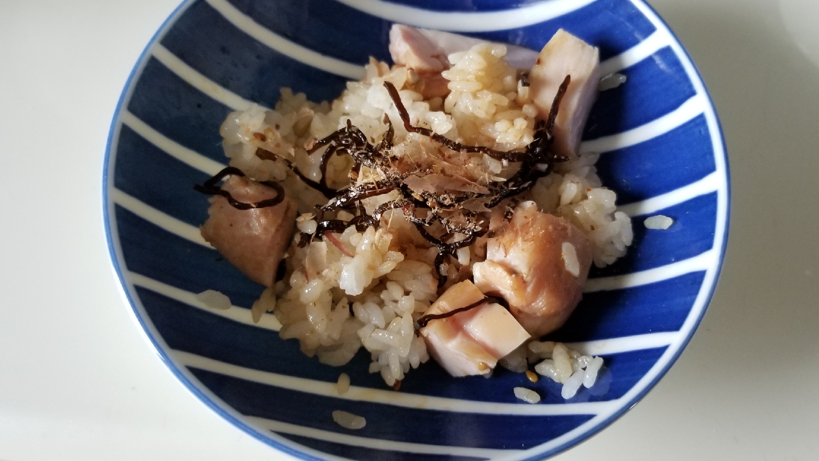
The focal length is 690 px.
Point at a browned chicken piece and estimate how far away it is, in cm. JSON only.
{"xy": [536, 269], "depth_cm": 14.8}
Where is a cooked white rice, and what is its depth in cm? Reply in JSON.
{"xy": [391, 254], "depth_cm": 15.6}
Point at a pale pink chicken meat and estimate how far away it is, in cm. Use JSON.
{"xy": [436, 53], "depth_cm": 17.7}
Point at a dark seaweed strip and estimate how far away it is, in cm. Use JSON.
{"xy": [234, 202], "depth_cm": 16.0}
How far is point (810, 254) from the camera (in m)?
0.166
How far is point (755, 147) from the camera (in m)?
0.176
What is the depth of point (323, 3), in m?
0.180
